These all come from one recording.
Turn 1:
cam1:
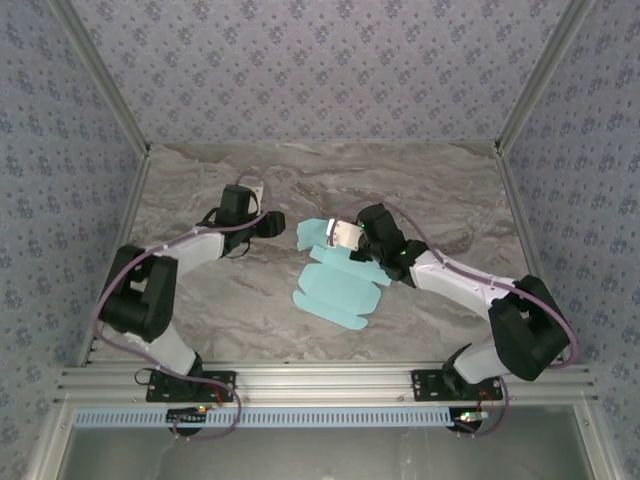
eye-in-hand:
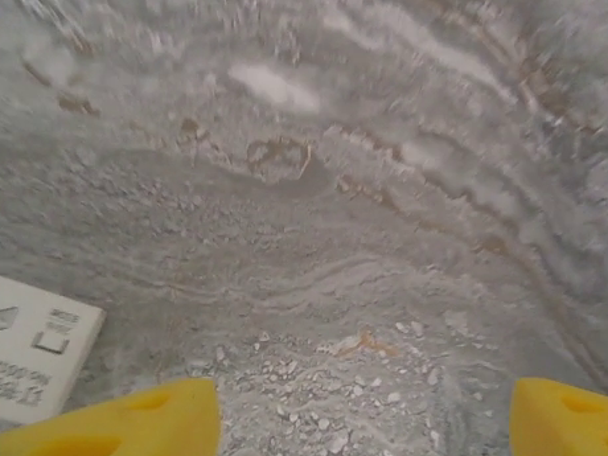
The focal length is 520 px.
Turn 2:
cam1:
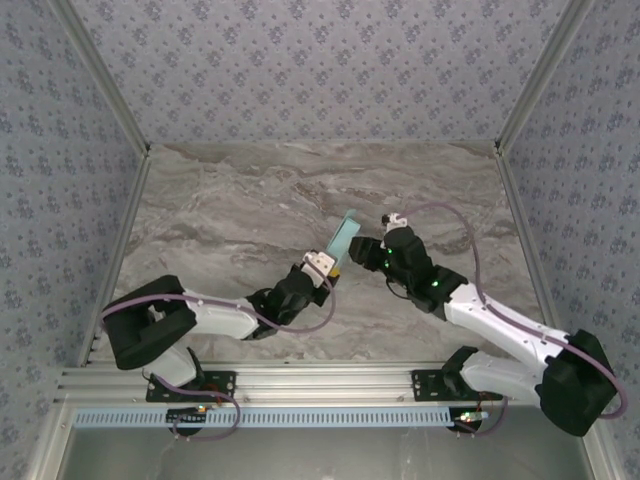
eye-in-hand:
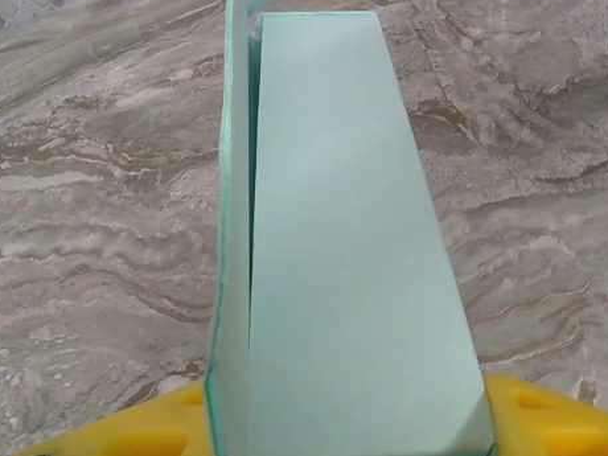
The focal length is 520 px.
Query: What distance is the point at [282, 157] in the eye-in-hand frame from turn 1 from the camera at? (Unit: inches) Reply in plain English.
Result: That's 7.0 inches.
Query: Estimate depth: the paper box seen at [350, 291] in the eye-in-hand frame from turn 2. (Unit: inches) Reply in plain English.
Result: I'd estimate 3.6 inches.
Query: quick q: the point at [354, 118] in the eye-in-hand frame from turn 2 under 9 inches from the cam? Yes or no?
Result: yes
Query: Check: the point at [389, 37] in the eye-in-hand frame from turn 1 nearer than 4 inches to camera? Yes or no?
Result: no
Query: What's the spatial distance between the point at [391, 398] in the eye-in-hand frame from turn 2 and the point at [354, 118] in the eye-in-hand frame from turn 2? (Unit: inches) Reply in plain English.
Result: Around 2.8 inches.
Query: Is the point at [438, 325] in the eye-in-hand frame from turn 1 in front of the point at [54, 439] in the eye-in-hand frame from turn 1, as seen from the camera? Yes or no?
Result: no
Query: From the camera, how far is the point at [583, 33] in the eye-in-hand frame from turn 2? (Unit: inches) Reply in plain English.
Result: Its depth is about 12.4 inches.
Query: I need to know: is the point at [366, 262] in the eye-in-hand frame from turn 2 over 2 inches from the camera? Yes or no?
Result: yes
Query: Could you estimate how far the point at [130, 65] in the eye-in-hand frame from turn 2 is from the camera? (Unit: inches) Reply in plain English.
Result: That's 15.2 inches.
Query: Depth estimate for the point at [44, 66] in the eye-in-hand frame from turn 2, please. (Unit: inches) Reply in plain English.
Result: Approximately 16.0 inches.
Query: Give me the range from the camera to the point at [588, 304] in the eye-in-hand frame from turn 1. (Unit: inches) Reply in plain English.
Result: The point at [588, 304] in the eye-in-hand frame from turn 1 sits about 7.7 inches away.
